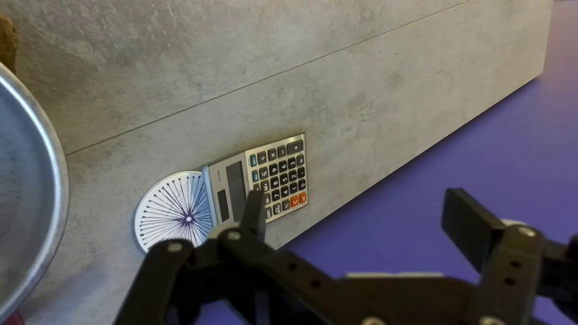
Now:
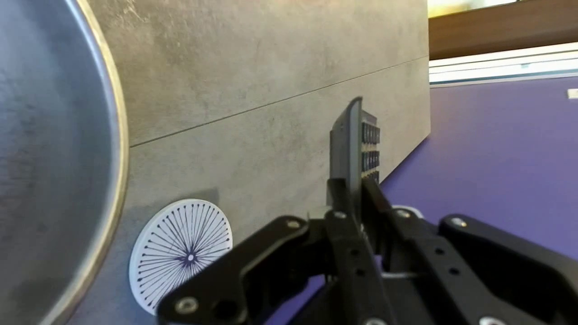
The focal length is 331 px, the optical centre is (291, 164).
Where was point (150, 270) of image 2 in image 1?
[150, 228]
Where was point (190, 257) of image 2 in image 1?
[188, 218]
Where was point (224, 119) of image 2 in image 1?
[221, 97]
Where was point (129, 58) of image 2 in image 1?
[113, 56]
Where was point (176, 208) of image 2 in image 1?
[171, 181]
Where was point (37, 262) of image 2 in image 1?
[21, 241]
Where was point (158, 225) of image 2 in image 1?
[154, 195]
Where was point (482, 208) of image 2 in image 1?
[559, 184]
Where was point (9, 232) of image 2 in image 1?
[8, 217]
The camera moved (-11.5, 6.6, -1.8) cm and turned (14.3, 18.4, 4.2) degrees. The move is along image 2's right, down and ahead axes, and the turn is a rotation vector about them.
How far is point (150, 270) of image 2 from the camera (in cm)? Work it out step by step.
Same point in image 1: (150, 228)
Lens distortion: small
With the camera's turn undone = (150, 228) rotated by (-14.3, -18.4, -4.2) degrees = (-17, 368)
Parallax in x = -17 - 150 = -167 px
Pixels from centre = -17 - 291 = -308 px
Depth = (focal length * move right - pixels from centre * move ahead) / parallax = (331 * (-11.5) - (-308) * (-1.8)) / (-167) = (-3806.5 - 554.4) / (-167) = -4360.9 / (-167) = 26.1 cm
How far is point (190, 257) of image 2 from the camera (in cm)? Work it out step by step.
Same point in image 1: (188, 218)
Lens distortion: small
With the camera's turn undone = (188, 218) rotated by (-14.3, -18.4, -4.2) degrees = (45, 343)
Parallax in x = 45 - 190 = -145 px
Pixels from centre = 45 - 291 = -246 px
Depth = (focal length * move right - pixels from centre * move ahead) / parallax = (331 * (-11.5) - (-246) * (-1.8)) / (-145) = (-3806.5 - 442.8) / (-145) = -4249.3 / (-145) = 29.3 cm
